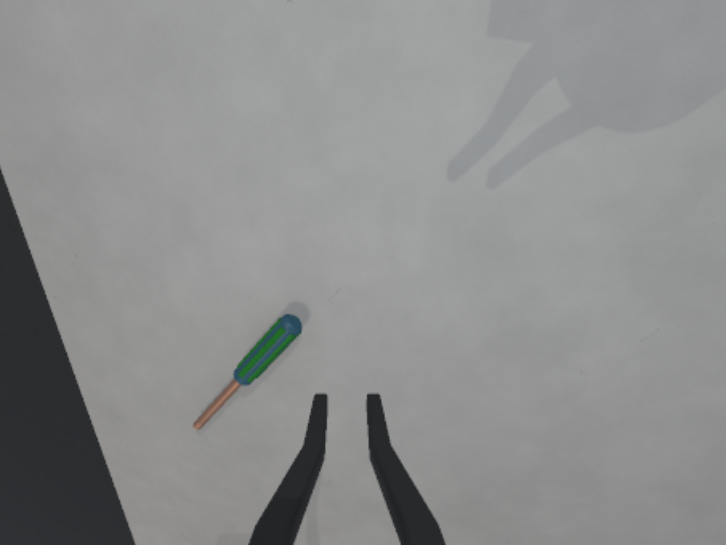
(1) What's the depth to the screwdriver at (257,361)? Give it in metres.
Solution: 0.270 metres.
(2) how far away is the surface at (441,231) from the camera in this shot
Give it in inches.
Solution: 9.0 inches.
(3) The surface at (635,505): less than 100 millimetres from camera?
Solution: No.
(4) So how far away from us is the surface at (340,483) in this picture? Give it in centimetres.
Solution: 34.3 centimetres.
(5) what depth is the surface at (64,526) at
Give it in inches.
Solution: 72.8 inches.
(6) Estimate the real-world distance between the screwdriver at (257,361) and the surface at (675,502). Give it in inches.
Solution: 13.4 inches.
